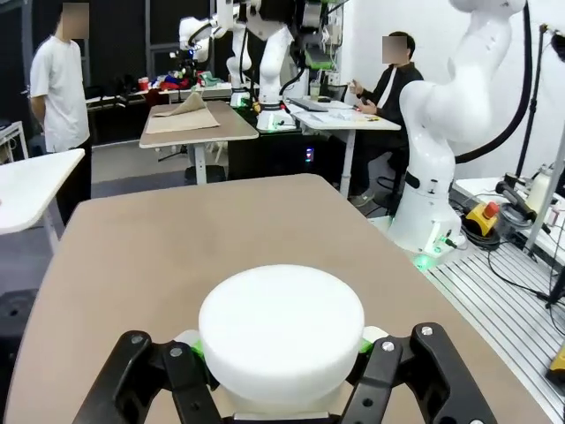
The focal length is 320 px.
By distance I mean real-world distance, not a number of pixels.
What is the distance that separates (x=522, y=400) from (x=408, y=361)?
318 millimetres

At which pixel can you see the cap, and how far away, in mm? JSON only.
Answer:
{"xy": [281, 324], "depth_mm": 101}

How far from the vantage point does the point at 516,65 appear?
5.701 feet

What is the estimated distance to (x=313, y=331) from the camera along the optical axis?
9.7 centimetres

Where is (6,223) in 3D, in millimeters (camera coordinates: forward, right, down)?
(567, -666, 15)

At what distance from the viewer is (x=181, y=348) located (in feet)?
0.352

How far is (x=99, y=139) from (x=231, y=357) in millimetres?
4705

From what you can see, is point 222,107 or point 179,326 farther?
point 222,107

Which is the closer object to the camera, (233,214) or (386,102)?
(233,214)

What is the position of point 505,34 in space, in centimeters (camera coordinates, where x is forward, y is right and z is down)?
(49.6, 49.5, -40.5)

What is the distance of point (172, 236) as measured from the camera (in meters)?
0.539

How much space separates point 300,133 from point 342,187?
1.696 feet

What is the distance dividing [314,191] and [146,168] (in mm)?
3014

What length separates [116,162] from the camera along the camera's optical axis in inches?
134.87

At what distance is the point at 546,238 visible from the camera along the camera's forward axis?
2.357 feet

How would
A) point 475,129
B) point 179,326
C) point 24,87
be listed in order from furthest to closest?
point 24,87, point 475,129, point 179,326

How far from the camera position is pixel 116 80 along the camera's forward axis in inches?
127.18

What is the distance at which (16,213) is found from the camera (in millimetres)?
615
